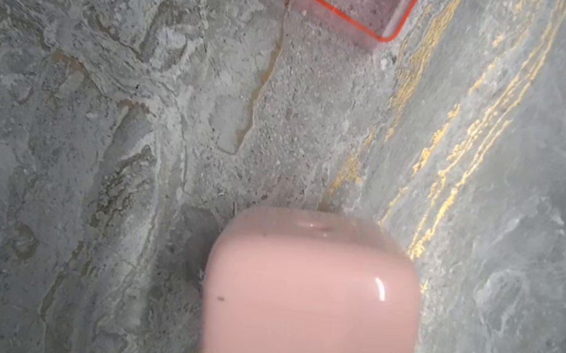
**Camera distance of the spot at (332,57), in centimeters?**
roughly 16.5 cm

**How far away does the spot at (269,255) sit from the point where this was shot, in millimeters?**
roughly 90 mm

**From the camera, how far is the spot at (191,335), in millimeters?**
roughly 173 mm

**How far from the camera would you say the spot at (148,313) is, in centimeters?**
roughly 17.3 cm

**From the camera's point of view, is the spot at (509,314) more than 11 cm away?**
yes

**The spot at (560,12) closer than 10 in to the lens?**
yes

